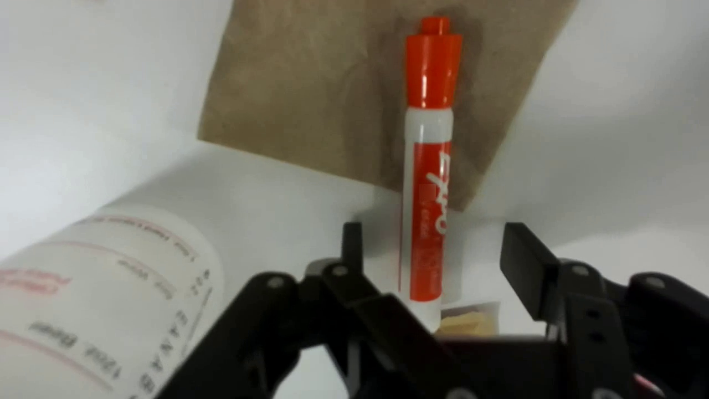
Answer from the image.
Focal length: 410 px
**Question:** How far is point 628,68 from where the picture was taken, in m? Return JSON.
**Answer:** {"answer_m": 0.147}

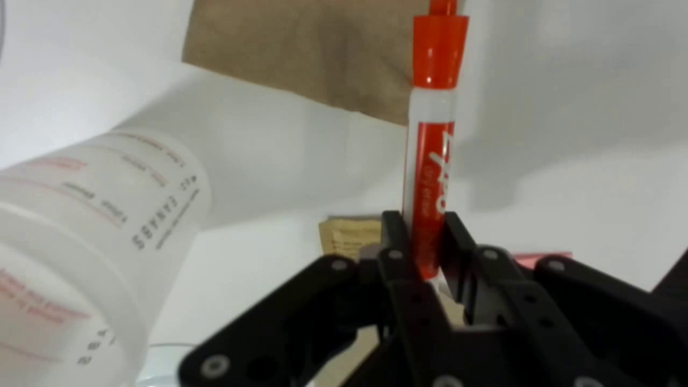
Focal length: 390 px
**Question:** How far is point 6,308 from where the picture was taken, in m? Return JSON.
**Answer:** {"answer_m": 0.160}

